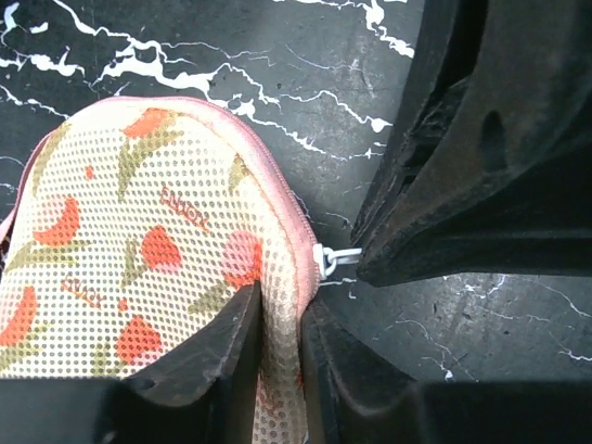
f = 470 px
lateral gap from the fingertips to the laundry bag near column 138, row 249 ... 5cm to the left
jaw tips to the laundry bag near column 138, row 249 forward along the gripper's axis ... 3cm
